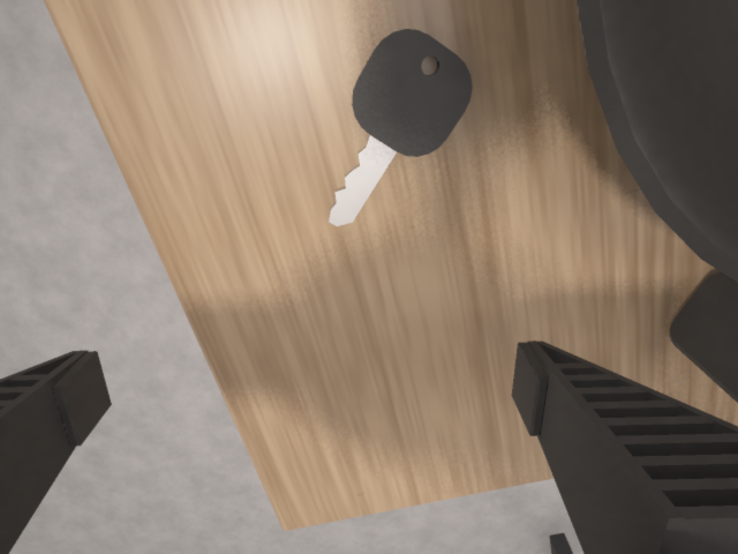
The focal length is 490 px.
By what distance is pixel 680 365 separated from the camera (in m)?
0.148

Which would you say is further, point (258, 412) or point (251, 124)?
point (258, 412)

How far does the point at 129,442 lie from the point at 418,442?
1177 mm

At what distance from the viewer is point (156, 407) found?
43.14 inches

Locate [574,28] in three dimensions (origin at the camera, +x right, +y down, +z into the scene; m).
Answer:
(0.046, -0.055, 0.109)

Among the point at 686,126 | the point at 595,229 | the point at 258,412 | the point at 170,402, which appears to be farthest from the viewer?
the point at 170,402

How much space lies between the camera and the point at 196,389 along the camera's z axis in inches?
42.45

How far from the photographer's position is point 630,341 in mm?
144

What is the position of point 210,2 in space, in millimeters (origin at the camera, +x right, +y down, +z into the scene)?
(-34, -59, 105)

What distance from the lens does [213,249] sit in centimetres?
12.8

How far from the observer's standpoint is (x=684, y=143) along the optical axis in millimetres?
101

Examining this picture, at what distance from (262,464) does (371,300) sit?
69mm

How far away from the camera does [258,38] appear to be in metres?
0.108

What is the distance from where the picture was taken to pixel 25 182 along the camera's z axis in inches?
34.76

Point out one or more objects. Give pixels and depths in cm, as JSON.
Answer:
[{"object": "key", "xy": [401, 110], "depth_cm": 11.2}]

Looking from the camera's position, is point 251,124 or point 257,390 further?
point 257,390

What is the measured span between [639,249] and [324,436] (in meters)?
0.107

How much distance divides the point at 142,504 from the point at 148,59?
1.364m
